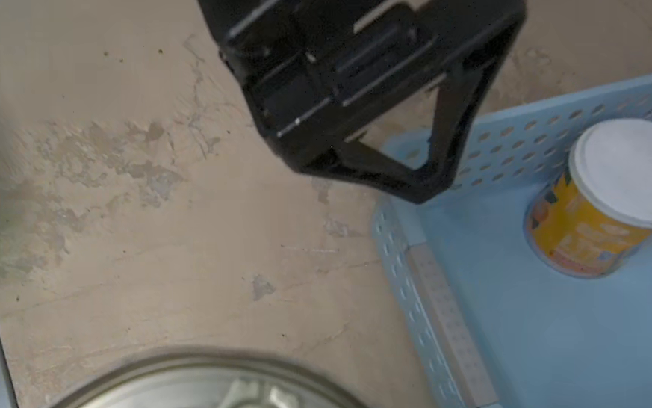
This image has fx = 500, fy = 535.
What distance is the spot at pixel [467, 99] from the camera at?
About 167 millimeters
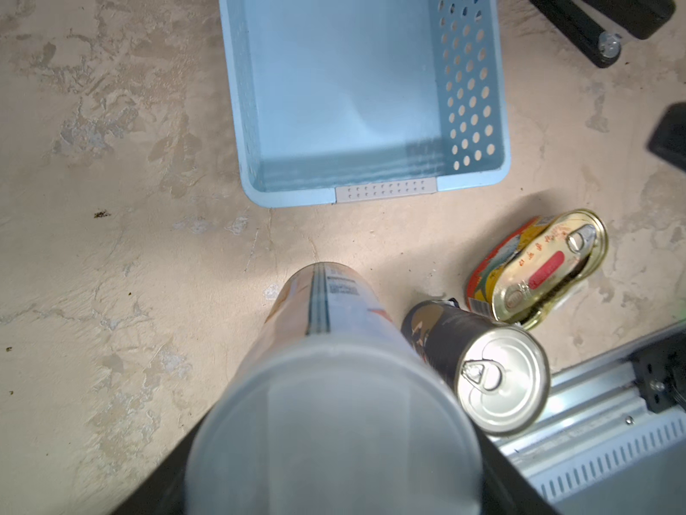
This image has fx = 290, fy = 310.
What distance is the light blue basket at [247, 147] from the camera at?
About 209 millimeters
